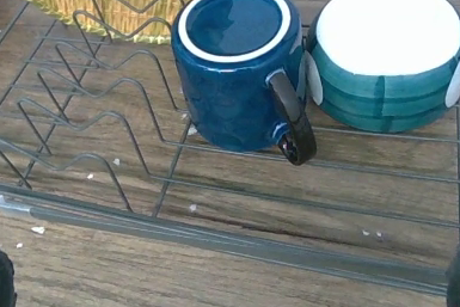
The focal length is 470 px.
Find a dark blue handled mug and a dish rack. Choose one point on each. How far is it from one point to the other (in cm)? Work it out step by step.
Dark blue handled mug: at (237, 35), depth ≈ 28.7 cm
Dish rack: at (61, 124), depth ≈ 39.7 cm
Gap in the image plane ≈ 15.8 cm
Depth gap = 39.7 − 28.7 = 11.0 cm
Straight-line distance = √(gap in the image plane² + depth gap²) = √(15.8² + 11.0²) = 19.3 cm
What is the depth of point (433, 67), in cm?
28.3
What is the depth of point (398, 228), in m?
0.305
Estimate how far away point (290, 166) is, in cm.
34.3
